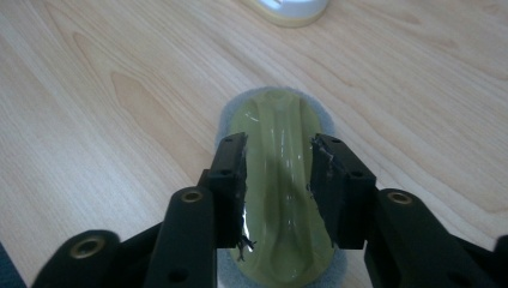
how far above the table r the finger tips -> I'd estimate 2.8 in.
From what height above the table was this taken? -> The camera is at 7.1 in.
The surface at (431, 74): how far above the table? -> Its height is 0.0 in.
